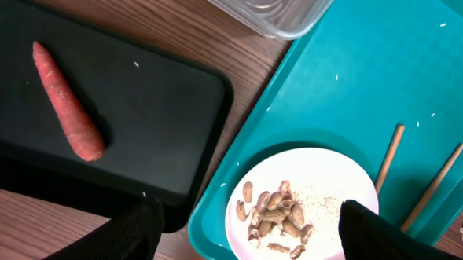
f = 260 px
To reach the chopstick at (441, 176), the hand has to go right.
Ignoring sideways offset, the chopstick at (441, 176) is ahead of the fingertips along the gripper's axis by 19.0 cm.
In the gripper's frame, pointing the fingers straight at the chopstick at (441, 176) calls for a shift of 24.4 cm to the right and 13.7 cm down.
